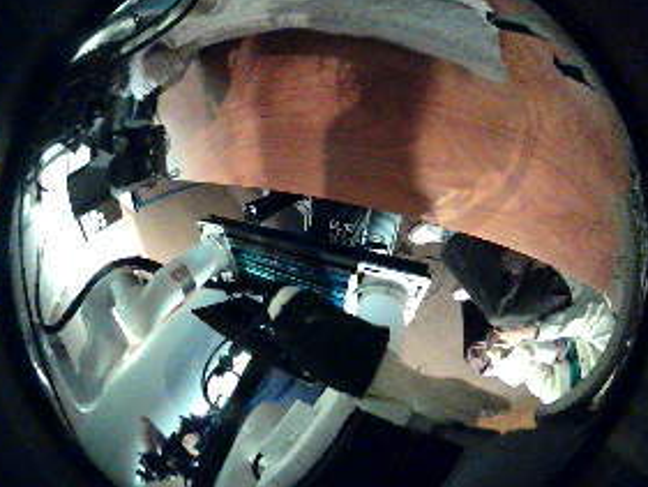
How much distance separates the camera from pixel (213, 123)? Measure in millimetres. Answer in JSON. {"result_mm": 224}
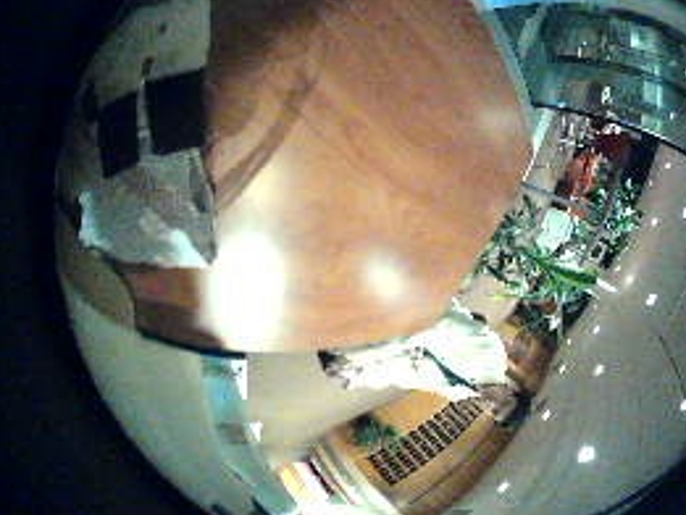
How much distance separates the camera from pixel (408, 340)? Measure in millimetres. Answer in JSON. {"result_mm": 741}
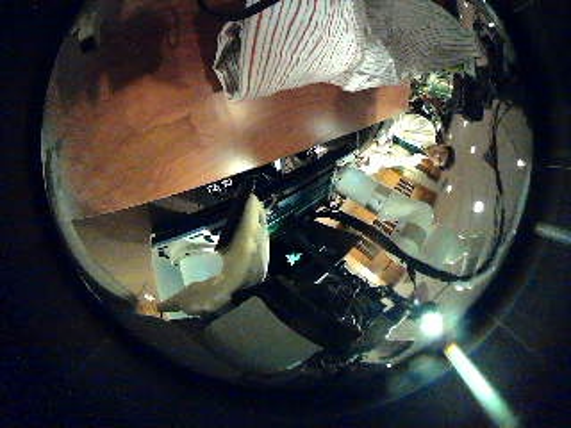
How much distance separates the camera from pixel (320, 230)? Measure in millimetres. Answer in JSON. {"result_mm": 406}
